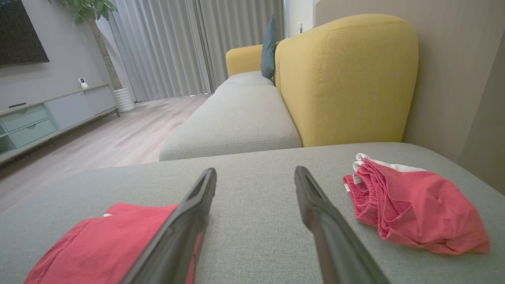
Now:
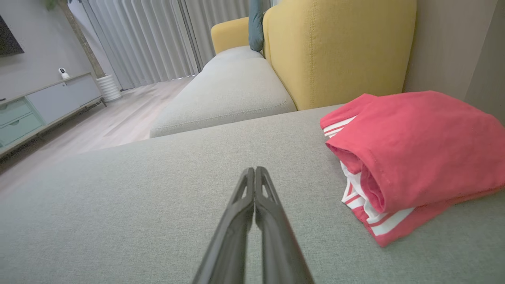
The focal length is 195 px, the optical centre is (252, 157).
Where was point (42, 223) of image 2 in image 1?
[53, 242]
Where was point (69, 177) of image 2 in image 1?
[81, 195]
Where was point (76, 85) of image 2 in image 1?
[94, 95]
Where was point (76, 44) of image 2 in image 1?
[98, 57]
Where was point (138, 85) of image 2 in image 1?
[152, 98]
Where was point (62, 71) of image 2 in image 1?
[82, 80]
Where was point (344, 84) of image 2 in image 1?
[347, 125]
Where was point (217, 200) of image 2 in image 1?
[219, 239]
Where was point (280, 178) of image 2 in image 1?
[279, 221]
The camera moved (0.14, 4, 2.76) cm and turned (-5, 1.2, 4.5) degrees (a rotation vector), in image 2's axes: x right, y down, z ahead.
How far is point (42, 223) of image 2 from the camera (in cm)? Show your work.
In image 1: (53, 242)
Lens distortion: too large to triangulate
Estimated depth: about 30.9 cm
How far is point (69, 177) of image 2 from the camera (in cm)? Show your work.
In image 1: (81, 195)
Lens distortion: too large to triangulate
Estimated depth: about 42.7 cm
